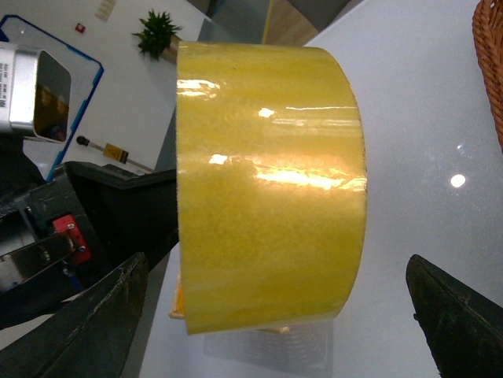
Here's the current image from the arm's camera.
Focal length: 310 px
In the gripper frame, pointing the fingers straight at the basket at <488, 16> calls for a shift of 217 mm to the right and 67 mm up.
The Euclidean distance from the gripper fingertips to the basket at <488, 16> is 349 mm.
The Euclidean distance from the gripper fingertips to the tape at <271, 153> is 39 mm.
